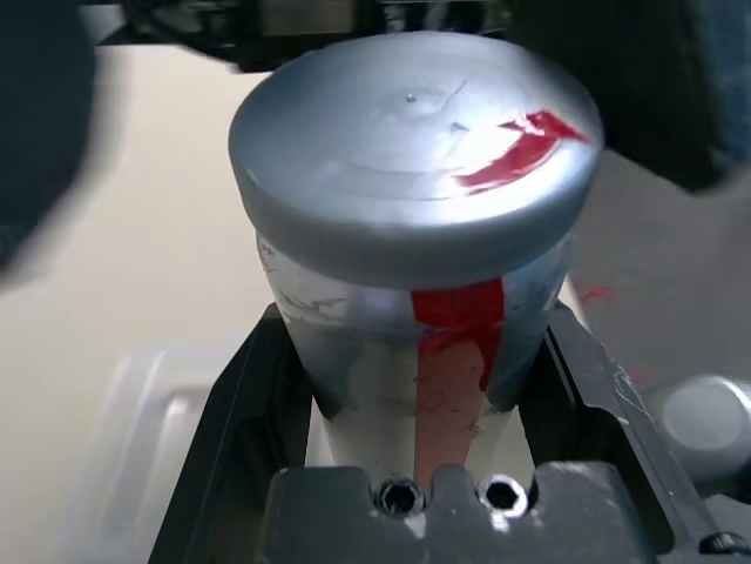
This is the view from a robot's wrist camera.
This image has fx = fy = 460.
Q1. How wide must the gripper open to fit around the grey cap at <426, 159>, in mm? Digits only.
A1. 51

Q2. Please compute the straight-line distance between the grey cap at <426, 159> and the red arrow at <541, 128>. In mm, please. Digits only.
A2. 18

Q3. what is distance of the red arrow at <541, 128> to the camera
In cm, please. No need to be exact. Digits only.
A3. 6

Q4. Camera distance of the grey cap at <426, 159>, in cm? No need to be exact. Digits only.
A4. 6

